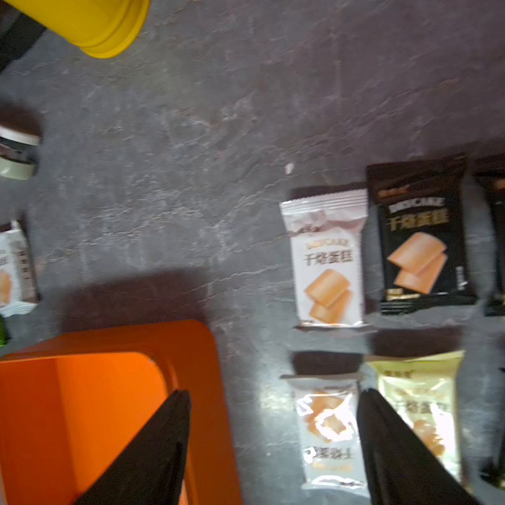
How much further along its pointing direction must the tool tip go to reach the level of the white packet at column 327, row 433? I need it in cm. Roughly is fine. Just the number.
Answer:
6
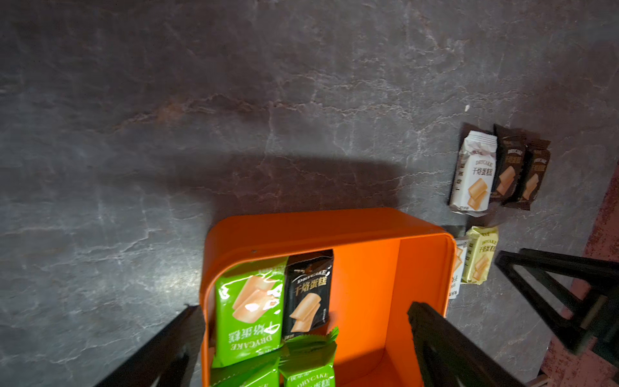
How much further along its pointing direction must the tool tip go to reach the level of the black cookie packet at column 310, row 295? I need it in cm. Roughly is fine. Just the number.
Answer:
6
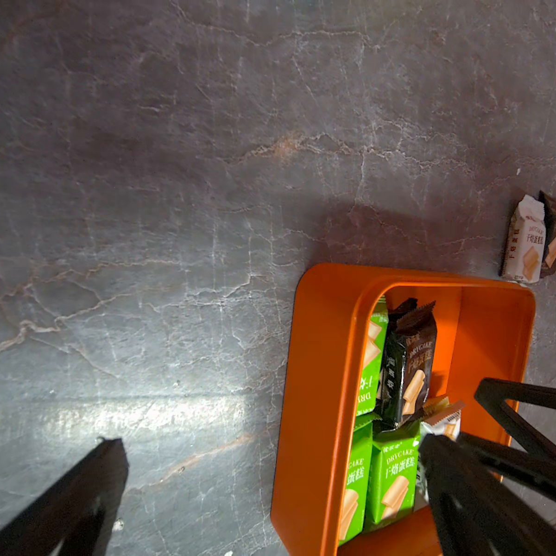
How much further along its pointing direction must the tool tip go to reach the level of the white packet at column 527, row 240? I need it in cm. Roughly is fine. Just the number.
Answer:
23
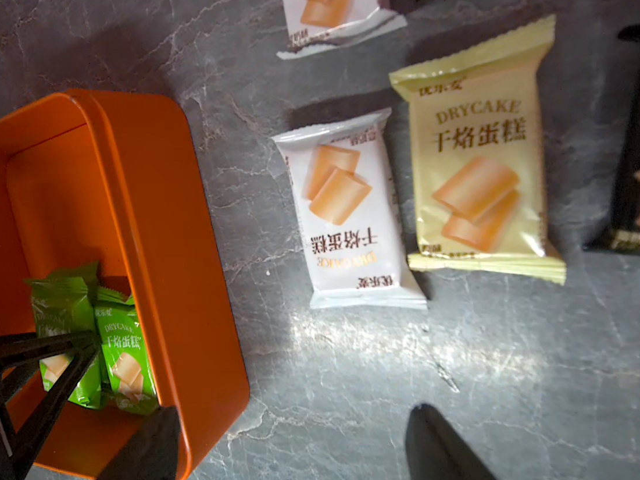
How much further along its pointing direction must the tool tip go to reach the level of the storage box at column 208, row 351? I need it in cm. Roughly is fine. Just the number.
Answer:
9
